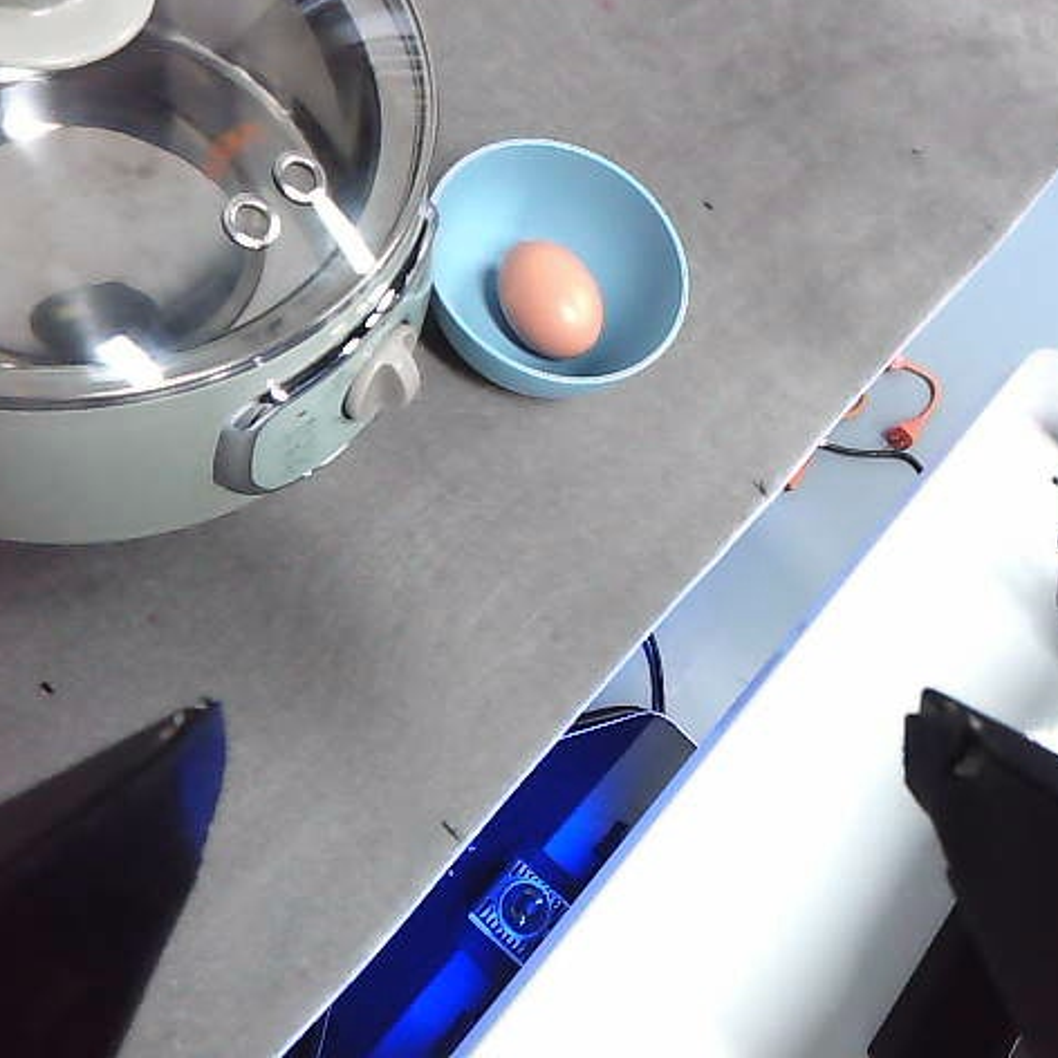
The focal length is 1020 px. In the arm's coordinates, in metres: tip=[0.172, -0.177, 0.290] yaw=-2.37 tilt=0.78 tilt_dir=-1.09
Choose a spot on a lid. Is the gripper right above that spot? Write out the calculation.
Lid: at (133, 223)
Where the gripper would land: (371, 866)
Error right in the image ≈ -0.104 m
Error up in the image ≈ 0.213 m
Image right, in the arm's axes = (cos(yaw), sin(yaw)) = (cos(-2.37), sin(-2.37)) = (-0.717, -0.697)
Image up, in the arm's axes = (-sin(yaw), cos(yaw)) = (0.697, -0.717)
Move = error right × image right + error up × image up = -0.104 × (-0.717, -0.697) + 0.213 × (0.697, -0.717) = (0.223, -0.080) m
Target = tip + move = (0.172, -0.177) + (0.223, -0.080) = (0.395, -0.257) m
Distance to move = √(0.223² + (-0.080)²) = 0.237 m
Lined up (within 0.02 m)? 0.237 ≥ 0.02, so no
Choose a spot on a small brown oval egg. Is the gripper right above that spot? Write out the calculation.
Small brown oval egg: at (550, 297)
Where the gripper would land: (371, 866)
Error right in the image ≈ 0.062 m
Error up in the image ≈ 0.245 m
Image right, in the arm's axes = (cos(yaw), sin(yaw)) = (cos(-2.37), sin(-2.37)) = (-0.717, -0.697)
Image up, in the arm's axes = (-sin(yaw), cos(yaw)) = (0.697, -0.717)
Move = error right × image right + error up × image up = 0.062 × (-0.717, -0.697) + 0.245 × (0.697, -0.717) = (0.126, -0.219) m
Target = tip + move = (0.172, -0.177) + (0.126, -0.219) = (0.298, -0.396) m
Distance to move = √(0.126² + (-0.219)²) = 0.253 m
Lined up (within 0.02 m)? 0.253 ≥ 0.02, so no
